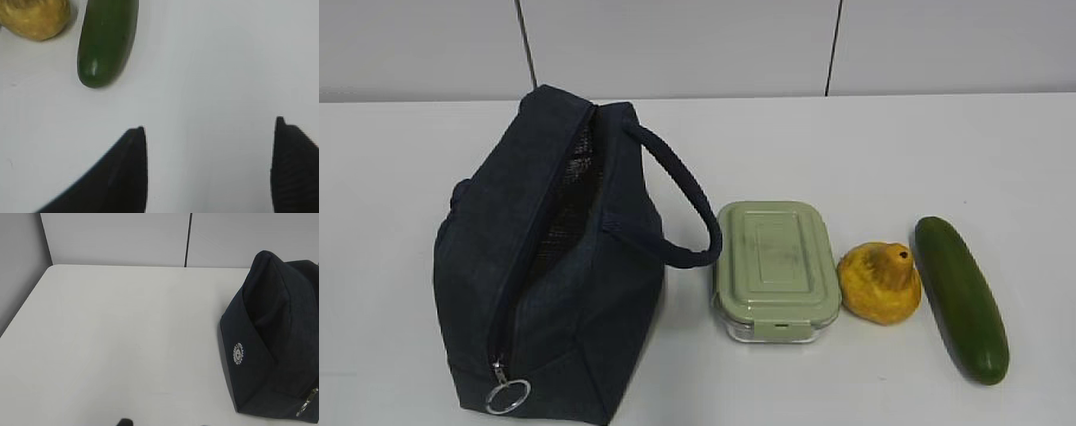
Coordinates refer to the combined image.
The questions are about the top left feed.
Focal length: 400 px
fingertip-to-cucumber @ column 108, row 17 lateral offset: 10 cm left
gripper approach offset of the cucumber @ column 108, row 17: 29 cm
